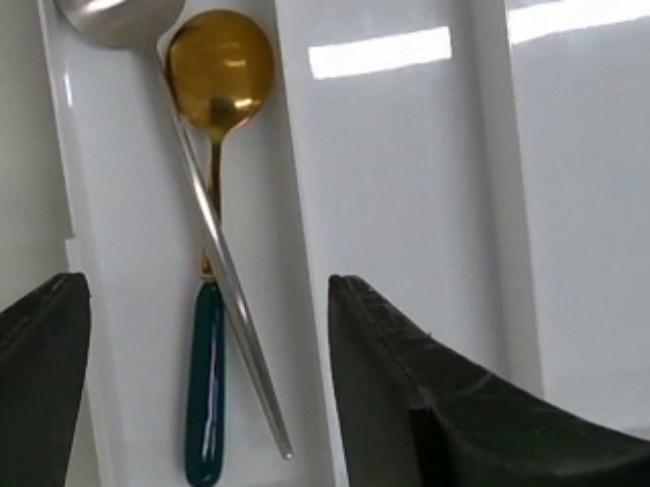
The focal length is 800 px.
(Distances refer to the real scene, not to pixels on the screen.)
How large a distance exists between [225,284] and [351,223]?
55 mm

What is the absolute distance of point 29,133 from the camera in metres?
0.294

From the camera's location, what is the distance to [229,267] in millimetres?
300

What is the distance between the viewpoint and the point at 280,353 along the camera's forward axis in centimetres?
31.7

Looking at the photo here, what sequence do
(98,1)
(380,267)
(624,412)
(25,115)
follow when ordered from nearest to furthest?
(98,1), (25,115), (380,267), (624,412)

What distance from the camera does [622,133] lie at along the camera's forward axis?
328 millimetres

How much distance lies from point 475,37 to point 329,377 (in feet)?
0.472

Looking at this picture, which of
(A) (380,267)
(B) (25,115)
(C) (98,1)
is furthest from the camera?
(A) (380,267)

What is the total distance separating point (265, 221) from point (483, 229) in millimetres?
86

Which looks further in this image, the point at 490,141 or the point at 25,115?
the point at 490,141

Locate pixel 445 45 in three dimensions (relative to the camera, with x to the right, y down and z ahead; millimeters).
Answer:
(46, -76, 312)

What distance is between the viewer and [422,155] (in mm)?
316

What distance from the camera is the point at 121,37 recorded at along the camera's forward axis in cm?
28.1

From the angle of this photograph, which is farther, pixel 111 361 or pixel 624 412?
pixel 624 412

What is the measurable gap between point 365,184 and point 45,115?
12.6 cm

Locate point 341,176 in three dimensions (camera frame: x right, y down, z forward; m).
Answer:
(0.006, -0.026, 0.312)

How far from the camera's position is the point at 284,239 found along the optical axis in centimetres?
31.1

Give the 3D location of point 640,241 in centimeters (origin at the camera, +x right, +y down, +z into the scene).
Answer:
(12.6, -0.1, 33.5)

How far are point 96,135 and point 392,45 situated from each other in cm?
11.8

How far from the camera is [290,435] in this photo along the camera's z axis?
12.70 inches

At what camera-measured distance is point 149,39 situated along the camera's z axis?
285mm

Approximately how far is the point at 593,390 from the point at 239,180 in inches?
6.62

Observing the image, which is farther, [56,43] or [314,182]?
[314,182]
